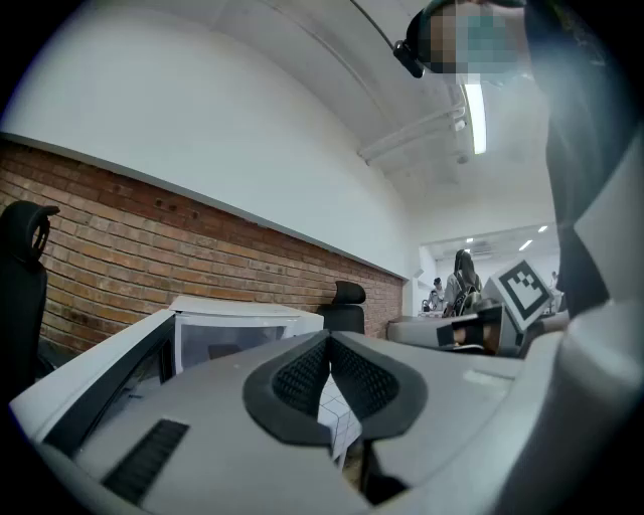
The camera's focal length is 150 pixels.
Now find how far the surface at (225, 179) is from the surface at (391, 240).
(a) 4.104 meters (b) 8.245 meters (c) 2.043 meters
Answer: (c) 2.043 meters
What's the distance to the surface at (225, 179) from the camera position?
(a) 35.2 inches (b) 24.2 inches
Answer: (b) 24.2 inches
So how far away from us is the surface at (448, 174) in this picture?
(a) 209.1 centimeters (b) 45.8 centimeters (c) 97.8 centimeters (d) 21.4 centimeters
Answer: (a) 209.1 centimeters
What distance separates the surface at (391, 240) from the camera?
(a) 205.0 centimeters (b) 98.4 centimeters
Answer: (a) 205.0 centimeters
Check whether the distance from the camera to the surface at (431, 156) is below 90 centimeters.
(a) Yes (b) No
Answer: (b) No
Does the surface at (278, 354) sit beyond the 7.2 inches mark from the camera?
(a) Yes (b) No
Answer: (b) No
